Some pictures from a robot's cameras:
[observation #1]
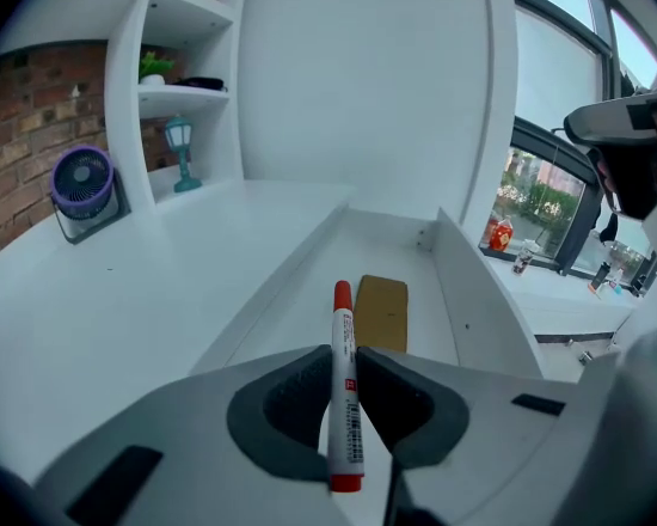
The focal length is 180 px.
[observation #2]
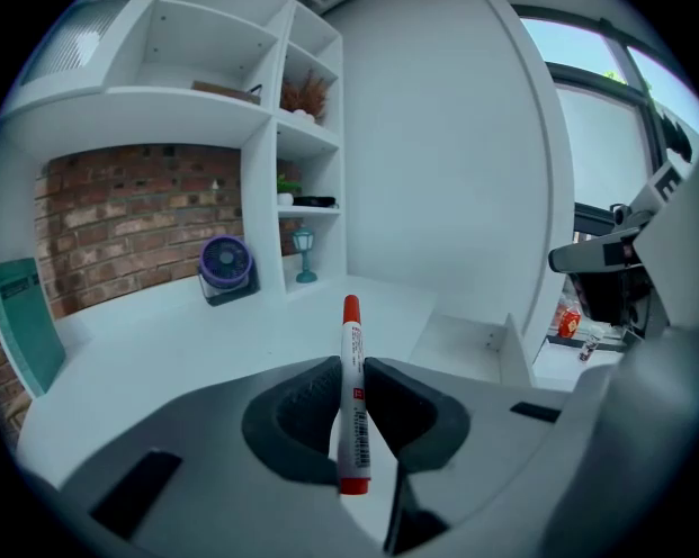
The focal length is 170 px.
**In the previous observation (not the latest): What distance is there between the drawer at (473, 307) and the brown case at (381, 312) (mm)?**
123 mm

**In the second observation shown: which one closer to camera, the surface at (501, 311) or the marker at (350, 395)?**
the marker at (350, 395)

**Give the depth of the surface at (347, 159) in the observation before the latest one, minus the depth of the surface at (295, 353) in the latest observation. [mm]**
264 mm

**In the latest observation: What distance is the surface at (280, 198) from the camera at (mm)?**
451 mm

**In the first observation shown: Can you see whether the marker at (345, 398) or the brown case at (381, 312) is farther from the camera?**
the brown case

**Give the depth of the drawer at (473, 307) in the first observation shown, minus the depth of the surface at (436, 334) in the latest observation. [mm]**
-289 mm

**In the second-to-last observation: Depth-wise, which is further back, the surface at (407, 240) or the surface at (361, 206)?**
the surface at (361, 206)

